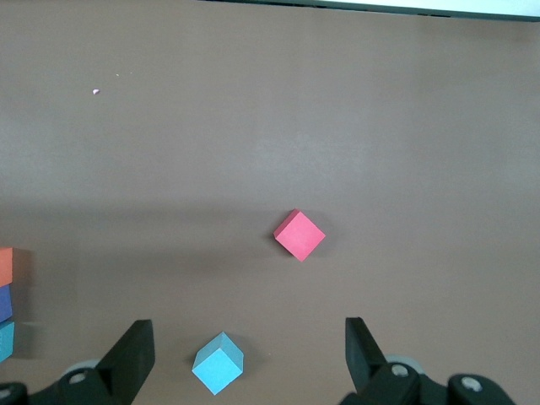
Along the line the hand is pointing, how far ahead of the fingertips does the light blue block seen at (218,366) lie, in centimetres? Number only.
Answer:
34.6
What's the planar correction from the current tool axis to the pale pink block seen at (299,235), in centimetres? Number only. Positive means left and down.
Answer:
[-5.8, 3.4]
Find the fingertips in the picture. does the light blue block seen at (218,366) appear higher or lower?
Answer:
lower
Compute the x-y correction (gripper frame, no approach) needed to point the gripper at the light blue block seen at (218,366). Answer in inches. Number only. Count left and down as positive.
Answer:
[3.0, 9.9]
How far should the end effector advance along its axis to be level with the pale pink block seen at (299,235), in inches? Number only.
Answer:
14.3
